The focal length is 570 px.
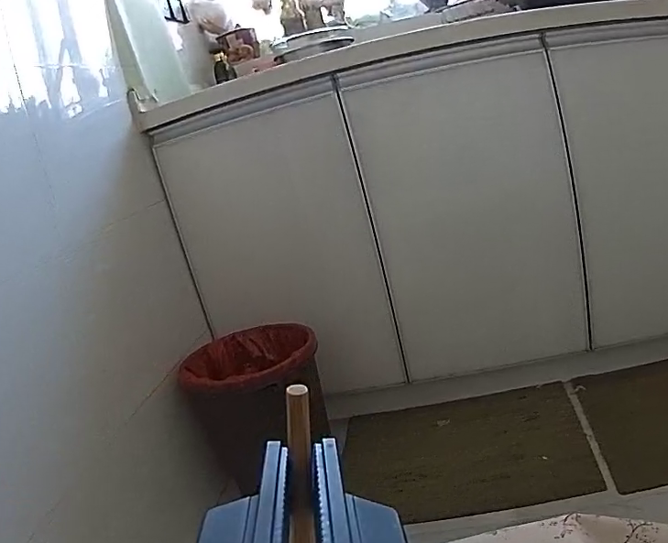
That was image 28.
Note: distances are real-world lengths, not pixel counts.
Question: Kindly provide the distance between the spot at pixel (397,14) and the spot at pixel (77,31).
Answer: 95.3 centimeters

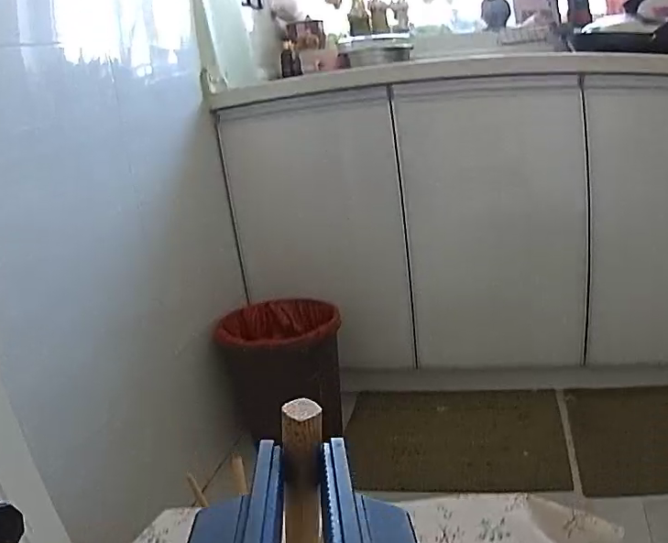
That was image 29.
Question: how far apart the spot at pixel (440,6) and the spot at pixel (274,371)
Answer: 123.6 centimeters

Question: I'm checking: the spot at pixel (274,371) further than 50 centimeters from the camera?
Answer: yes

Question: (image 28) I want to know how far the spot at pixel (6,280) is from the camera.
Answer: 65.3 centimeters

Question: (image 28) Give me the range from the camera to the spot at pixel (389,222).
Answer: 109.0 centimeters

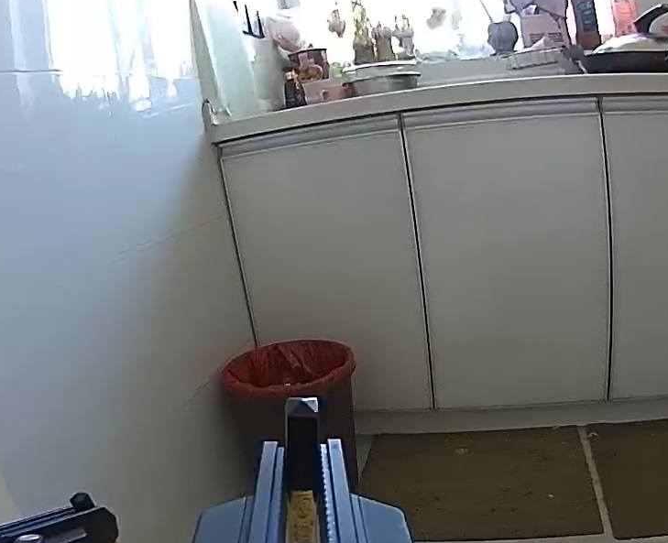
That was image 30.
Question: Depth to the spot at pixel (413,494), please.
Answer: 108.0 centimeters

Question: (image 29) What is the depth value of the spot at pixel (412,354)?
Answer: 132.0 centimeters

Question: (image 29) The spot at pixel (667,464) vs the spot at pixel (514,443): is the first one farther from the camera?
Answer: no

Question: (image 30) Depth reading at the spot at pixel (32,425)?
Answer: 62.3 centimeters

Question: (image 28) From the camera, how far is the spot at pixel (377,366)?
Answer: 119.3 centimeters

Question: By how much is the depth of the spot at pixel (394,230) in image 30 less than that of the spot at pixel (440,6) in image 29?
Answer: 44.7 centimeters

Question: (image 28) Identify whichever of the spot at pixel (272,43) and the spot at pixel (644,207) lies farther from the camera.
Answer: the spot at pixel (272,43)

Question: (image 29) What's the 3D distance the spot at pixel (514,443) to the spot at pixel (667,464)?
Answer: 34.1 centimeters

